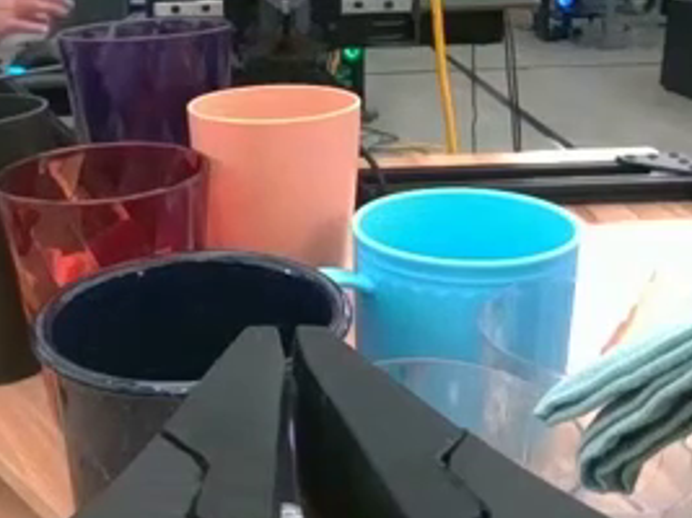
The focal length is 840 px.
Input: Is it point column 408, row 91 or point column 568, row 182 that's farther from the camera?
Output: Point column 408, row 91.
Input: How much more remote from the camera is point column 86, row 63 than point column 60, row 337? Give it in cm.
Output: Around 9 cm.
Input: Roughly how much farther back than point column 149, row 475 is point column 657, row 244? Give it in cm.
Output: Around 63 cm.
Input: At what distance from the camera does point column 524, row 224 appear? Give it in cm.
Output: Around 36 cm.
